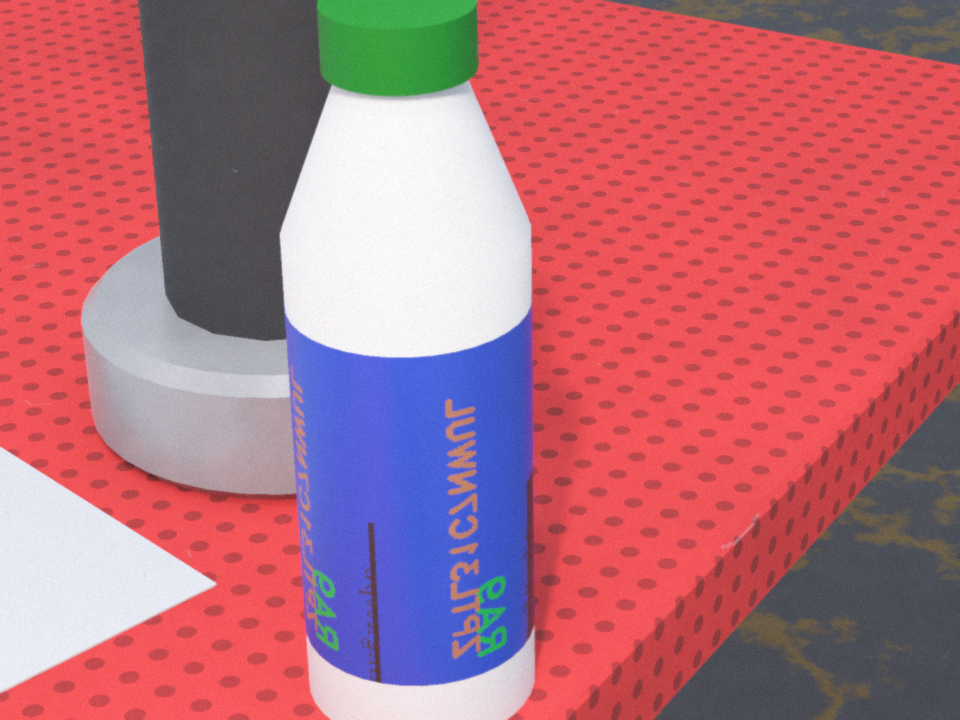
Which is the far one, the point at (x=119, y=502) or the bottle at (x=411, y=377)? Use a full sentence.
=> Comparing the bottle at (x=411, y=377) and the point at (x=119, y=502), the more distant object is the point at (x=119, y=502).
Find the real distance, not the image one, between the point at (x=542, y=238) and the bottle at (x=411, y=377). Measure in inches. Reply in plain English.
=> Straight-line distance, the point at (x=542, y=238) to the bottle at (x=411, y=377): 10.5 inches.
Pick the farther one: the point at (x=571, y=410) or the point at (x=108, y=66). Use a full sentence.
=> In this photo, of the point at (x=571, y=410) and the point at (x=108, y=66), the more distant one is the point at (x=108, y=66).
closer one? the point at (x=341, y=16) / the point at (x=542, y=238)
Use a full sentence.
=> Checking the point at (x=341, y=16) against the point at (x=542, y=238), the one with less depth is the point at (x=341, y=16).
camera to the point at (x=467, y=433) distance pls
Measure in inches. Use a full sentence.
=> The point at (x=467, y=433) appears at a camera distance of 17.3 inches.
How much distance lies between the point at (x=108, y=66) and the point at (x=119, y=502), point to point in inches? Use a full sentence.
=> The real-world distance between the point at (x=108, y=66) and the point at (x=119, y=502) is approximately 12.3 inches.
